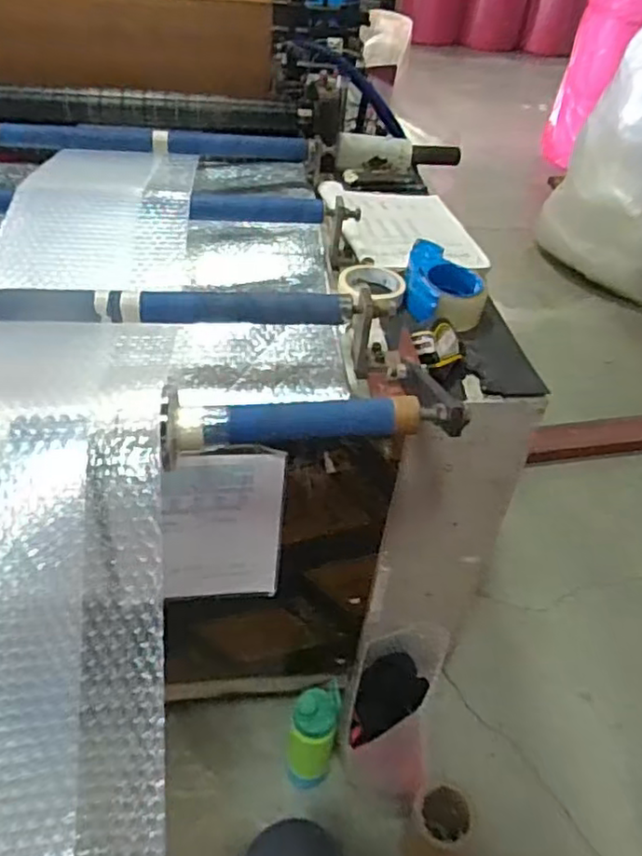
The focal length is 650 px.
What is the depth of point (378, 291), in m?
0.93
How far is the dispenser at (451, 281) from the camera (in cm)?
93.0
